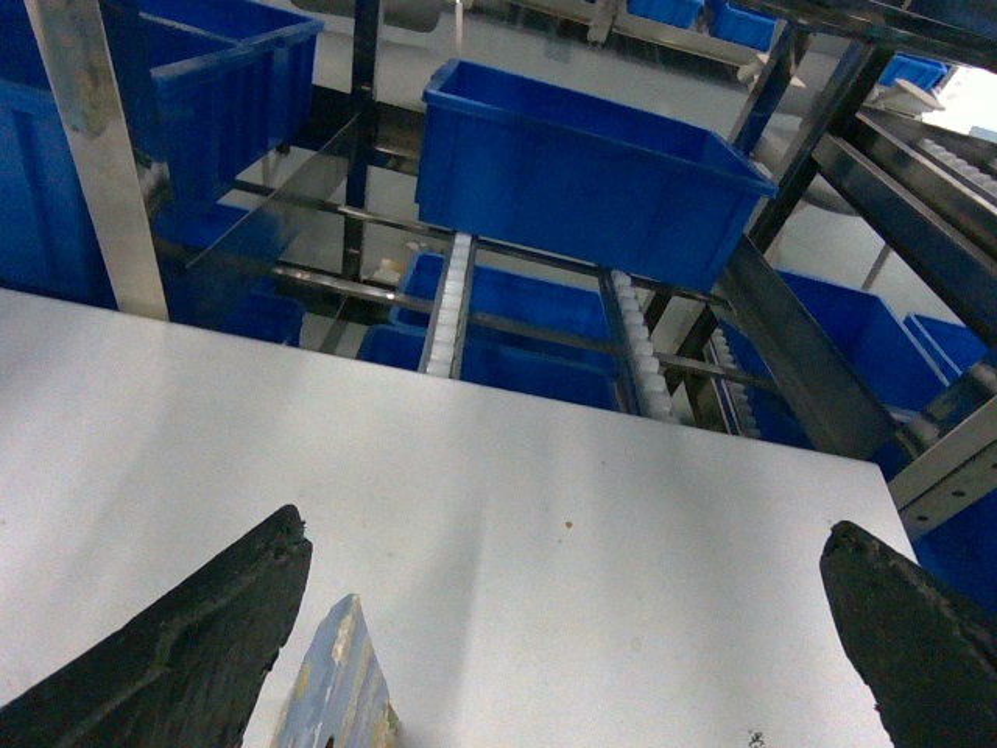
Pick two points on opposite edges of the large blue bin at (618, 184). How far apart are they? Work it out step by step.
True span ≈ 43.3 cm
Opposite edges: (424, 136), (748, 217)
Apparent span = √((748 − 424)² + (217 − 136)²) = 334 px
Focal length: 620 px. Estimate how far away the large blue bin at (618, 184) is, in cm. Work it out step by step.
Depth = focal length × true span ÷ apparent span = 620 × 43.3 ÷ 334 = 80.4 cm
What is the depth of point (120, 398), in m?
0.407
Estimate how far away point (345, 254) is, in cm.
116.4
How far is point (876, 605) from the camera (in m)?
0.086
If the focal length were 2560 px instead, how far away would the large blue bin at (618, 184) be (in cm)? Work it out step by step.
Depth = focal length × true span ÷ apparent span = 2560 × 43.3 ÷ 334 = 331.9 cm
